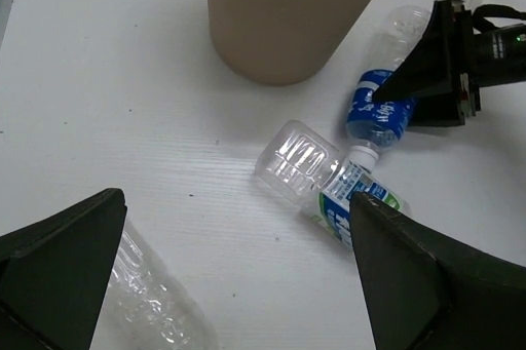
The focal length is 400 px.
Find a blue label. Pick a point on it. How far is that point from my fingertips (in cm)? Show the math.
Where the fingertips would meet: at (234, 199), depth ≈ 14.9 cm
Blue label: at (390, 116), depth ≈ 41.9 cm
Forward = object depth - fingertip depth = 41.9 - 14.9 = 27.0 cm
Right of the fingertips ≈ 15.3 cm
Down from the fingertips ≈ -5.6 cm
Distance = sqrt(forward^2 + right^2 + down^2) = sqrt(27.0^2 + 15.3^2 + (-5.6)^2) = 31.5 cm
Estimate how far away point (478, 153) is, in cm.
48.1
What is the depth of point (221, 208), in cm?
42.9
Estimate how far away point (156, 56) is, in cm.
47.6
